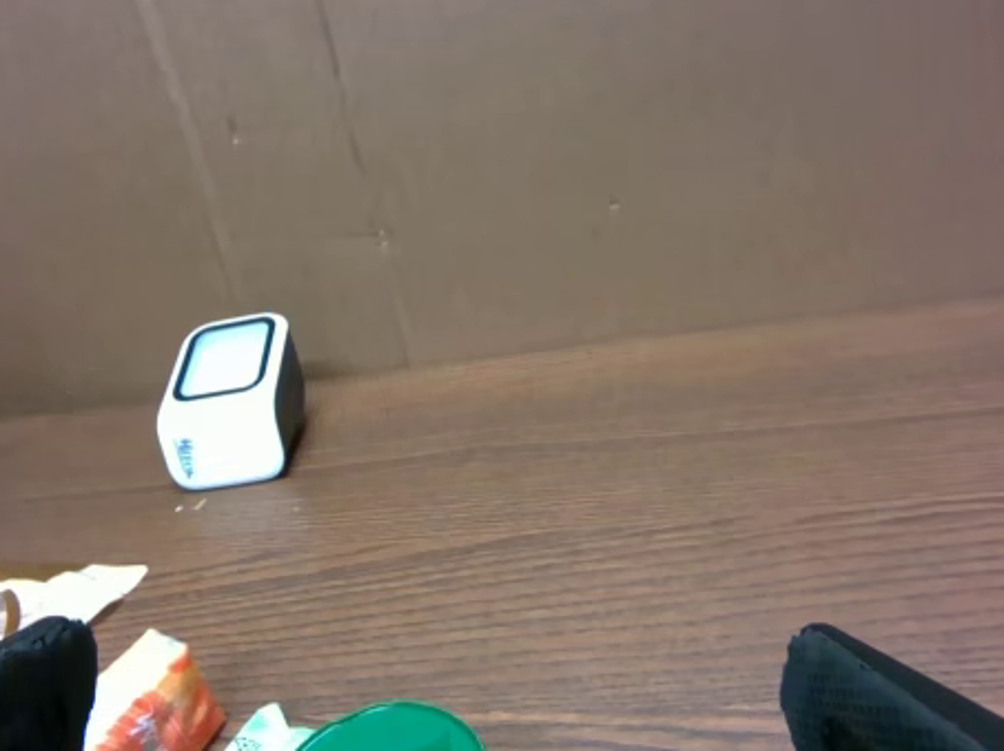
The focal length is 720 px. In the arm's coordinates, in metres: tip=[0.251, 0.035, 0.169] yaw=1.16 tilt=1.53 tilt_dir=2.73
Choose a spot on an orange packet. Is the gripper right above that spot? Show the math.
Orange packet: pixel (156, 714)
Going straight down, the gripper lands: below the image
Gap right in the image ≈ -0.148 m
Gap up in the image ≈ 0.129 m
Image right, in the arm's axes = (cos(yaw), sin(yaw)) = (cos(1.16), sin(1.16)) = (0.399, 0.917)
Image up, in the arm's axes = (-sin(yaw), cos(yaw)) = (-0.917, 0.399)
Move = gap right × image right + gap up × image up = -0.148 × (0.399, 0.917) + 0.129 × (-0.917, 0.399) = (-0.177, -0.084) m
Goal = tip + move = (0.251, 0.035) + (-0.177, -0.084) = (0.074, -0.049) m
Distance to move = √((-0.177)² + (-0.084)²) = 0.196 m
Lined up (within 0.02 m)? 0.196 ≥ 0.02, so no
